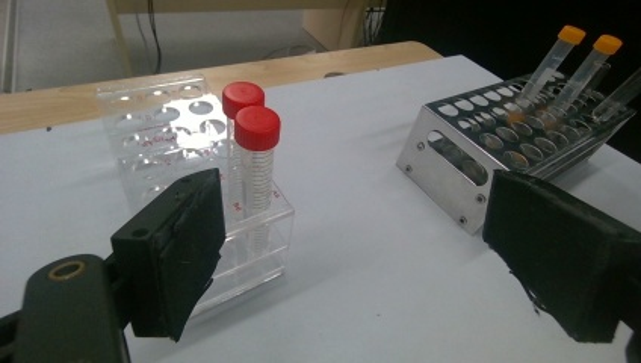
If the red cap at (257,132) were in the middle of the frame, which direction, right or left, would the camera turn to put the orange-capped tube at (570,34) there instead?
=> right
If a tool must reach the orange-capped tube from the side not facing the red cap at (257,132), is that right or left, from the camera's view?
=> right
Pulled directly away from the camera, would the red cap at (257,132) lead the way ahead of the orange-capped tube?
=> no
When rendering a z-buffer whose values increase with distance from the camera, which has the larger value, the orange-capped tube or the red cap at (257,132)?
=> the orange-capped tube
